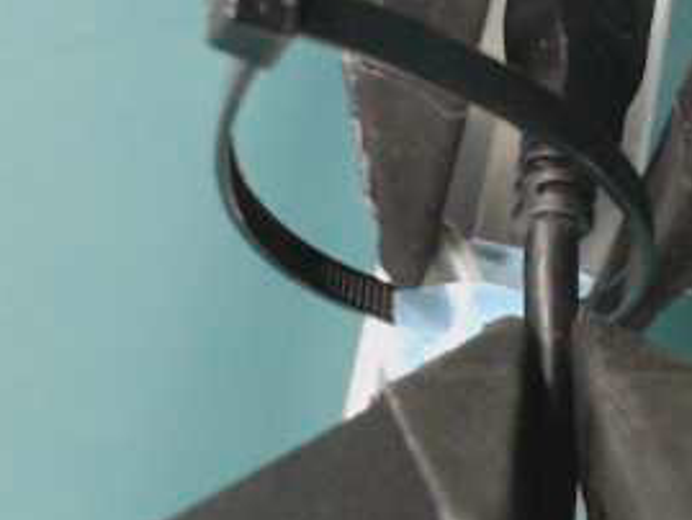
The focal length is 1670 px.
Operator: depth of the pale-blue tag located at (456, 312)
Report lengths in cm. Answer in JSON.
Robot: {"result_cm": 18.4}
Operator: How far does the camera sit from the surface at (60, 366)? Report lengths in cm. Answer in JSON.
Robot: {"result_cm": 21.8}
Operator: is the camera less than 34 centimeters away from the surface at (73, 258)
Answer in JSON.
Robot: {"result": true}
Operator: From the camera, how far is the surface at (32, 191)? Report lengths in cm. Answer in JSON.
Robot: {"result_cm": 22.9}
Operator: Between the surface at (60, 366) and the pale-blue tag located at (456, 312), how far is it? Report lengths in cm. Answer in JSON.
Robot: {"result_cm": 6.0}
